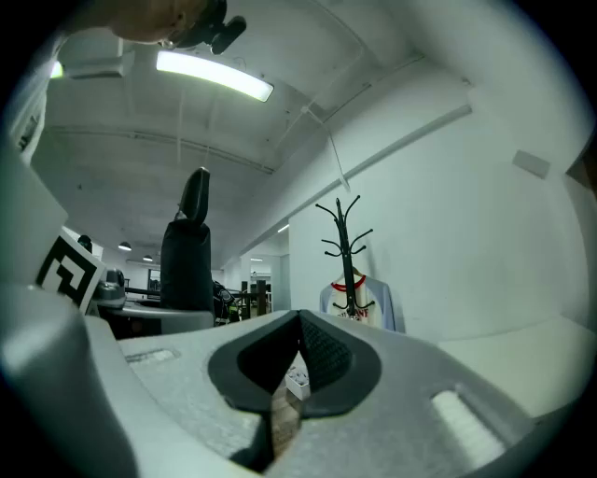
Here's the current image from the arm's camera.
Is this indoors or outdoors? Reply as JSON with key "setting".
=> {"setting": "indoors"}
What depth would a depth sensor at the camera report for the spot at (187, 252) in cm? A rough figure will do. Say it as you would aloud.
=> fourteen centimetres
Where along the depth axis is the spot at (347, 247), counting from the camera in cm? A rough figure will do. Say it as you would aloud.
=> eighty-six centimetres
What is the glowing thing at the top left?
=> It is a long white ceiling light.
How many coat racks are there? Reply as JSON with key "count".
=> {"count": 1}
